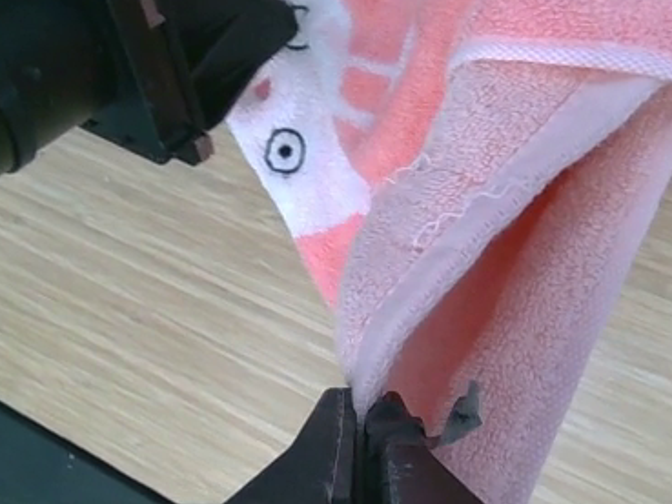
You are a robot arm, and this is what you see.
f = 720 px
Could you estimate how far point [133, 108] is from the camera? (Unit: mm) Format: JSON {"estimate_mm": 232}
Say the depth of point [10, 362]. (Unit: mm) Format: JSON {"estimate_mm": 426}
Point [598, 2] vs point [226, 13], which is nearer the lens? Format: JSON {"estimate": "point [598, 2]"}
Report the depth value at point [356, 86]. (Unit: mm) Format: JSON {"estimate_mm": 296}
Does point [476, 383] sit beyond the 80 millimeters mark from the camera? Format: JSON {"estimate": true}
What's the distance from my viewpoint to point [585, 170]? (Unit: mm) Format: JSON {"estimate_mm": 160}
